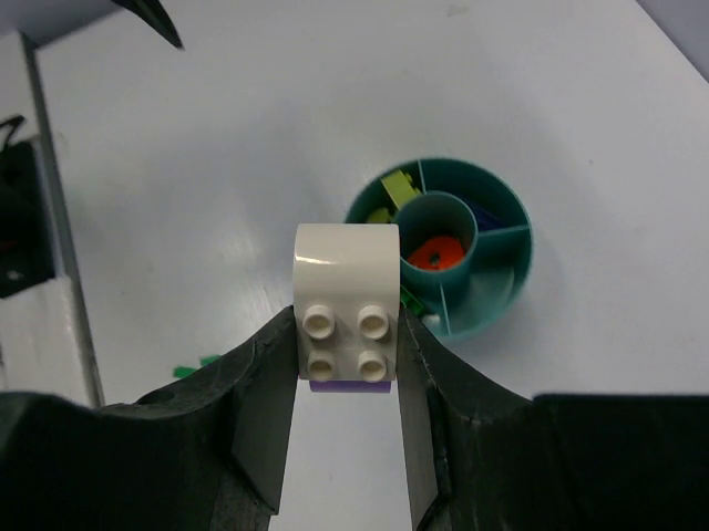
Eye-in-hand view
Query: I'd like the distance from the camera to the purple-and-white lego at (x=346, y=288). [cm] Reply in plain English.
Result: The purple-and-white lego at (x=346, y=288) sits about 12.7 cm away.
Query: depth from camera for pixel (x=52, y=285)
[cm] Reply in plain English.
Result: Looks like 48.6 cm.
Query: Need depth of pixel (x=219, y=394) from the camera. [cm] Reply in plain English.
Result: Its depth is about 7.5 cm.
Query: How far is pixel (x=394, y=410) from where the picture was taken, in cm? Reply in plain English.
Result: 39.6 cm from the camera.
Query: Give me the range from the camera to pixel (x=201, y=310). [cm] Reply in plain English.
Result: I'd estimate 45.4 cm.
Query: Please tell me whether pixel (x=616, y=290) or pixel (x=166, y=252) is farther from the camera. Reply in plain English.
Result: Pixel (x=166, y=252).
